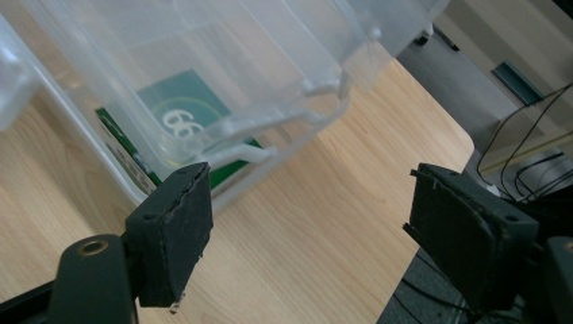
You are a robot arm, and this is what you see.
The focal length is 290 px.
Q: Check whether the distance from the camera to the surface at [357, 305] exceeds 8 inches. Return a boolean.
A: true
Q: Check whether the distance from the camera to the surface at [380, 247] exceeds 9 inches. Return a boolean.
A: true
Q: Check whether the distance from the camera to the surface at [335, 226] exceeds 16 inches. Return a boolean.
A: false
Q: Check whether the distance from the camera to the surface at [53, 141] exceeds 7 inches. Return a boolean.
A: true
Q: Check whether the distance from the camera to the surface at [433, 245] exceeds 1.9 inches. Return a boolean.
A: true
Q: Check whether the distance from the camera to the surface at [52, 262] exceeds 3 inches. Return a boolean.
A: true
